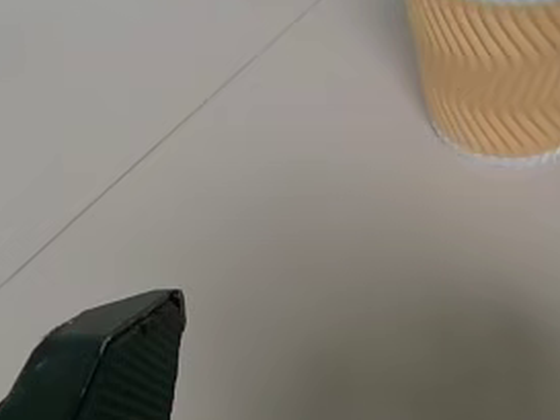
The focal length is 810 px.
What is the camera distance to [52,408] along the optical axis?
0.230ft

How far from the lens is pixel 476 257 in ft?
0.801

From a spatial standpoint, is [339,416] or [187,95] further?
[187,95]

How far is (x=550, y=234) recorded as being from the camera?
24.3 cm

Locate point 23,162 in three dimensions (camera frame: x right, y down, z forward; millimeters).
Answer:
(-98, -18, 317)

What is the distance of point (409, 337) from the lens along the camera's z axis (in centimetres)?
22.9

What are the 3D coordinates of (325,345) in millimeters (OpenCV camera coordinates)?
(13, 39, 233)

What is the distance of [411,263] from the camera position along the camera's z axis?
24.8 centimetres

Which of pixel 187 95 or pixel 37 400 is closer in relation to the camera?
pixel 37 400

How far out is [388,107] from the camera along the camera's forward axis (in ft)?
0.966

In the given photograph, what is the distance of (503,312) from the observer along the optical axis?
0.228 metres

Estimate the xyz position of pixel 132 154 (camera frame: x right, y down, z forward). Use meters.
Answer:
(-0.054, -0.020, 0.306)

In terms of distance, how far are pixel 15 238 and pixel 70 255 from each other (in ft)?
0.081

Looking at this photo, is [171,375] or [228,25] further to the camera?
[228,25]

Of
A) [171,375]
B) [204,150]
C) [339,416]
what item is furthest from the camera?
[204,150]

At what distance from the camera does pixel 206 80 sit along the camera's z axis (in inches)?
12.79

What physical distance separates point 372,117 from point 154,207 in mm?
84

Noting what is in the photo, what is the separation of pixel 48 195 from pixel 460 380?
0.167m

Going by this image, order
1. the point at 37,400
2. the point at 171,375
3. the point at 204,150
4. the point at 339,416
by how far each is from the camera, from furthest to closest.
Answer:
the point at 204,150
the point at 339,416
the point at 171,375
the point at 37,400

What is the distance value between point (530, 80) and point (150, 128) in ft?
0.483

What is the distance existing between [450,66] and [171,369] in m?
0.166

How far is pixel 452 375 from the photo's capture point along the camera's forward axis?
0.217 meters

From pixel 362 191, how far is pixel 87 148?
111mm
